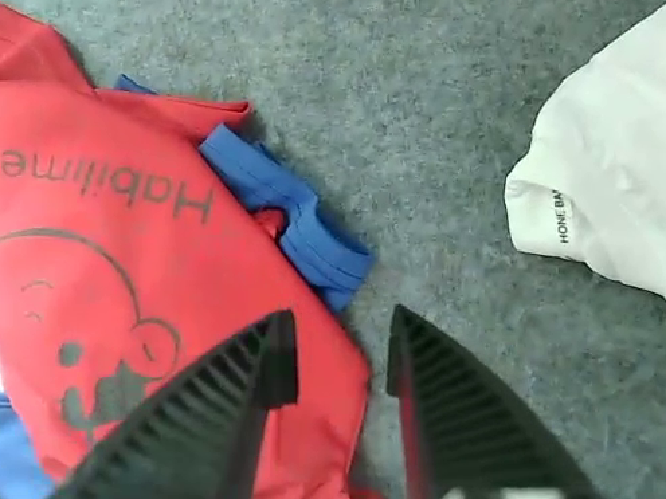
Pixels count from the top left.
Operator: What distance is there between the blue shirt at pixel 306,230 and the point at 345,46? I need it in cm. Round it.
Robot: 10 cm
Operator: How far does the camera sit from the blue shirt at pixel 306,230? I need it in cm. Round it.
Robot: 27 cm
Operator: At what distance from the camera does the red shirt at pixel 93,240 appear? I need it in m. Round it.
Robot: 0.27 m
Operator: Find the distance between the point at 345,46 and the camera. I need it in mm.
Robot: 304 mm
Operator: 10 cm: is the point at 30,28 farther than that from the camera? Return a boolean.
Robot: True
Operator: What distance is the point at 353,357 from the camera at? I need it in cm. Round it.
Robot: 28 cm
